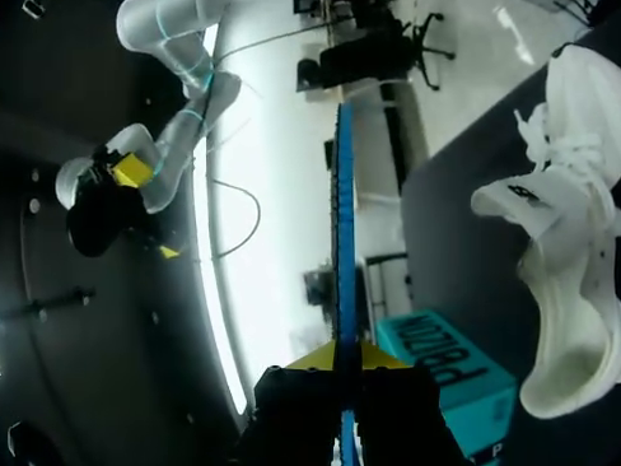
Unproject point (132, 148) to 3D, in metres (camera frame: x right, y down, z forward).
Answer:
(-0.315, -0.146, 0.378)

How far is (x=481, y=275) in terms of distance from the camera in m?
0.382

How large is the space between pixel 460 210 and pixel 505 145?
191 mm

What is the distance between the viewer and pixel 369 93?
3.151 m

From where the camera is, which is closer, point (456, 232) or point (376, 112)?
point (456, 232)

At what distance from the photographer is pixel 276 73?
3.220 metres

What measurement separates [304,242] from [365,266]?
2.664ft

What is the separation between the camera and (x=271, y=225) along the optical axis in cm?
319.3

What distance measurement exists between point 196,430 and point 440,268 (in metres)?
4.025

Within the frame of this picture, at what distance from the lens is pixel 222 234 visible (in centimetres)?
327.4

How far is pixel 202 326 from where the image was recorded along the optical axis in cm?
297.5

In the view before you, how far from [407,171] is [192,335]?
332.8 centimetres

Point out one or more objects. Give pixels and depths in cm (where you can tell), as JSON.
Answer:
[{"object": "shoe", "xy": [593, 219]}, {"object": "insole", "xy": [346, 219], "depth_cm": 10.4}]

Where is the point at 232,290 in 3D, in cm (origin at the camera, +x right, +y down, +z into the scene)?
(-100.4, 71.8, 325.7)

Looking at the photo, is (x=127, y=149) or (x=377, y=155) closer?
(x=127, y=149)

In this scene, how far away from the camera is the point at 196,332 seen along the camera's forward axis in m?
2.993

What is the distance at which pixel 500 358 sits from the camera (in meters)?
0.314

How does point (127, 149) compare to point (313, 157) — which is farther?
point (313, 157)
